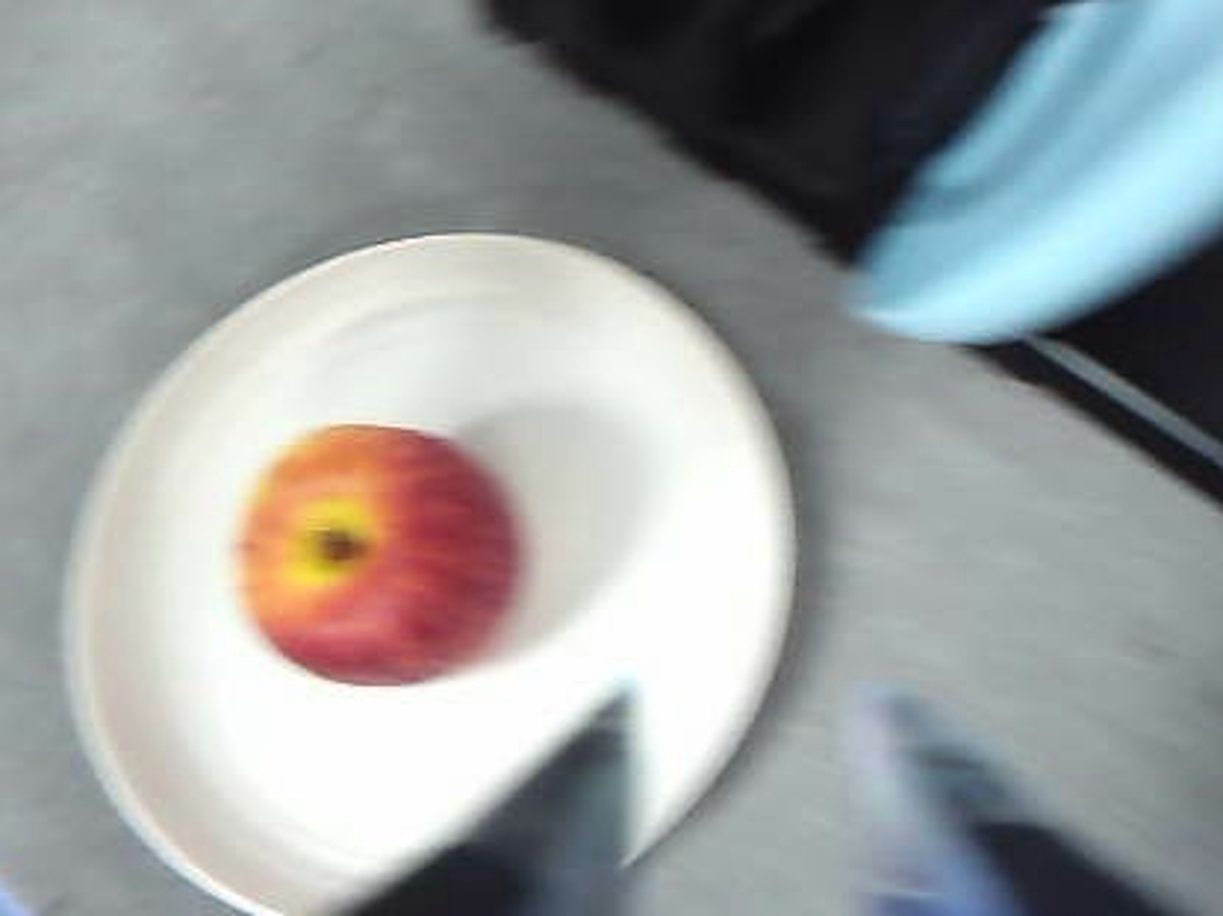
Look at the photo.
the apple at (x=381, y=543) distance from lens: 32.9 cm
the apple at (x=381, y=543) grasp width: 7.0 cm
